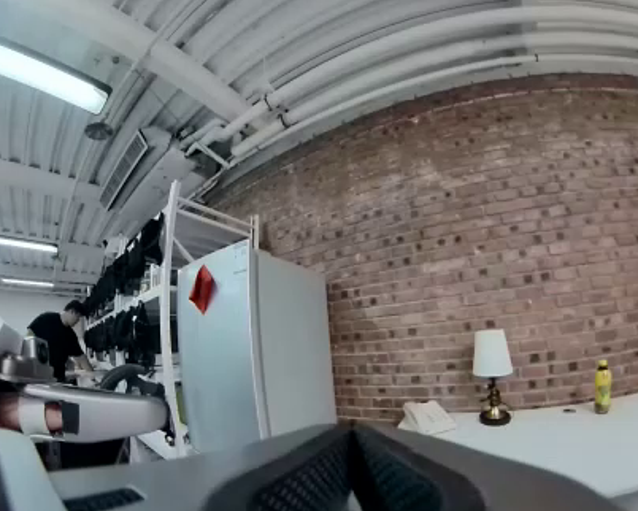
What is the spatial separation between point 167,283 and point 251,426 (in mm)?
767

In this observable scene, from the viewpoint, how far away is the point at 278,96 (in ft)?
4.489

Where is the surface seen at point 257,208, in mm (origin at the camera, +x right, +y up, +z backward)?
(-465, 360, -1851)

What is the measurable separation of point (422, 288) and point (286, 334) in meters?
0.670

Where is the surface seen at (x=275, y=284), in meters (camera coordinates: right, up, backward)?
(-0.174, -0.113, -0.943)

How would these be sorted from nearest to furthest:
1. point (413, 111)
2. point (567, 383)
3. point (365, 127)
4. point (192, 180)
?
point (567, 383), point (413, 111), point (365, 127), point (192, 180)

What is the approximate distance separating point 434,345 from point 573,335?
2.160 feet

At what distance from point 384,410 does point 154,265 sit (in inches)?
57.40

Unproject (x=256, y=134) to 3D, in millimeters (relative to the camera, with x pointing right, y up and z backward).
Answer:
(-447, 850, -1646)

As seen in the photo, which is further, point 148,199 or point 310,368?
point 148,199

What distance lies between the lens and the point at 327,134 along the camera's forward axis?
1.674m

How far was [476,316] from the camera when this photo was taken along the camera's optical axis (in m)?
0.896

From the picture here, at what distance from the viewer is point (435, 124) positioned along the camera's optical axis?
4.125 feet

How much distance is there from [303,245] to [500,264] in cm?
110.5

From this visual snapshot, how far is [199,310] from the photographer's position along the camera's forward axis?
93.3 centimetres

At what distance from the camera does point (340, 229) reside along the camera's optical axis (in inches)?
55.04

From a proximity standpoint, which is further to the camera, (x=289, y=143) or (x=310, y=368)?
(x=289, y=143)

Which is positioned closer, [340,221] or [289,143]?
[340,221]

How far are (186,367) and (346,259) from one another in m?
0.959

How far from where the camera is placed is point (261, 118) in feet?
5.227

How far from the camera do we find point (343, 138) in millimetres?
1582

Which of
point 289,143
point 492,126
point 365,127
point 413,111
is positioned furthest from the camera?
point 289,143

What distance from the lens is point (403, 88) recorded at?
4.107 ft
